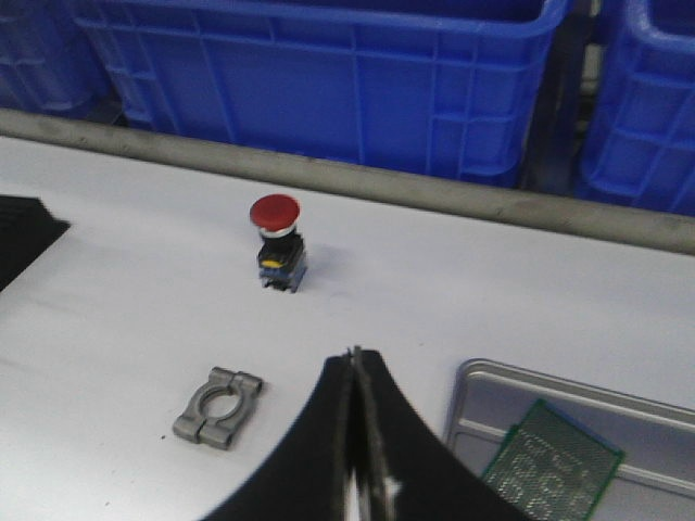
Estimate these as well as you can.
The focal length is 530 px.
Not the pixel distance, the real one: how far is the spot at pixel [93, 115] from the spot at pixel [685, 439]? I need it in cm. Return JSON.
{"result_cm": 61.9}
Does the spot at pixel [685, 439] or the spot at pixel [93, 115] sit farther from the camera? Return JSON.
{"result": "spot at pixel [93, 115]"}
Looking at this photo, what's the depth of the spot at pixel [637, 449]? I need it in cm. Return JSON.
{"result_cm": 33.8}
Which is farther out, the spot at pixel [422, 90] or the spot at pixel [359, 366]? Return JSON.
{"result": "spot at pixel [422, 90]"}
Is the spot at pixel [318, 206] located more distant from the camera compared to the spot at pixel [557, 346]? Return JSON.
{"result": true}
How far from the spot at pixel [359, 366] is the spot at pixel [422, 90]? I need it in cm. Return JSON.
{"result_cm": 36.2}
